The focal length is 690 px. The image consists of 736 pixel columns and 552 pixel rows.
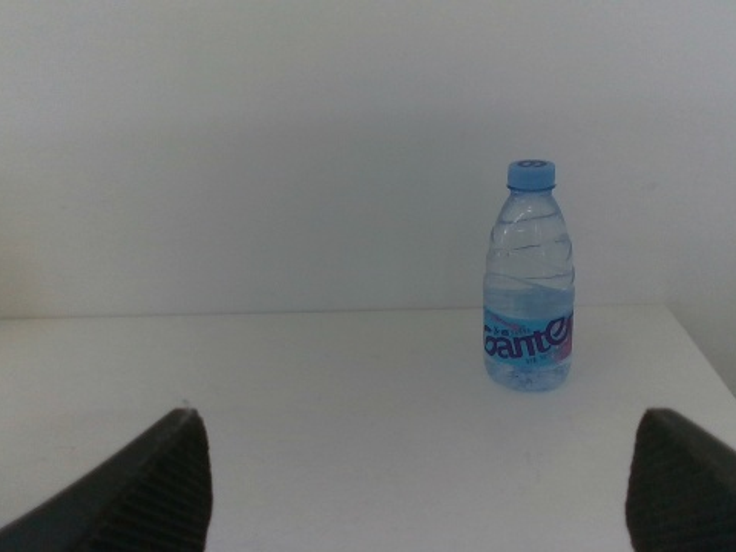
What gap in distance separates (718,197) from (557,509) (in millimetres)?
338

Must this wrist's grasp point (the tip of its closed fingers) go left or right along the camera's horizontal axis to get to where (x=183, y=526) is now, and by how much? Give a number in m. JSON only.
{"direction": "left", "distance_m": 0.037}

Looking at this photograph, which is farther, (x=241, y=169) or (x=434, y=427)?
(x=241, y=169)

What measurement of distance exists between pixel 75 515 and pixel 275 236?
55.9 centimetres

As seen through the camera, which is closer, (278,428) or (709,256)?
(278,428)

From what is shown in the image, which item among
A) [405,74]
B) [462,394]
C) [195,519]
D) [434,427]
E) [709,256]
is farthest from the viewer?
[709,256]

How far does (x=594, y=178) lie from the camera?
590mm

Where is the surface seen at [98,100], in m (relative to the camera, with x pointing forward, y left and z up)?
(0.600, 0.229, 0.150)

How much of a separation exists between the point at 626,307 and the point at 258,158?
35.8 centimetres

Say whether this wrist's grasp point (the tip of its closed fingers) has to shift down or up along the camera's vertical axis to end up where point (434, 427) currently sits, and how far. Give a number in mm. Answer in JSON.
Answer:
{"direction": "down", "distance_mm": 72}

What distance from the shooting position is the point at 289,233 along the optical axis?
2.077 feet

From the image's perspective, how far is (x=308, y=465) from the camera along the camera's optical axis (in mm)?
442

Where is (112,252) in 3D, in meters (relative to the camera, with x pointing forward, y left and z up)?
(0.658, 0.239, 0.022)

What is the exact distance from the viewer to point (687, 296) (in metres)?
0.62

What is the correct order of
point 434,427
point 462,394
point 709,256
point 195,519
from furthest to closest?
point 709,256 > point 462,394 > point 434,427 > point 195,519

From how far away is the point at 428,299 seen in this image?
0.65 m

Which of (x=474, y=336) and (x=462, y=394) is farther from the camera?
(x=474, y=336)

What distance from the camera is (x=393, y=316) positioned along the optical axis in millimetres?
639

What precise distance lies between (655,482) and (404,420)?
382 millimetres

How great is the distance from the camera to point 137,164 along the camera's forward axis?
620 millimetres

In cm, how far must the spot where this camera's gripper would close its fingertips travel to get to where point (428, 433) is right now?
35.8

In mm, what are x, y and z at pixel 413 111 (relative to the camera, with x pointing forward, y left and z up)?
(579, -38, 138)

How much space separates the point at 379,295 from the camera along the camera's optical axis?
651mm

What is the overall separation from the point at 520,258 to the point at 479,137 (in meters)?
0.16

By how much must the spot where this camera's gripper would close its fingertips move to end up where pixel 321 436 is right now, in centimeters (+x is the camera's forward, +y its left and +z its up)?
(35.3, 4.1, -7.7)

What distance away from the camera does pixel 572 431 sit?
46.2 cm

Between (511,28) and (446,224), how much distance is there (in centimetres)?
17.0
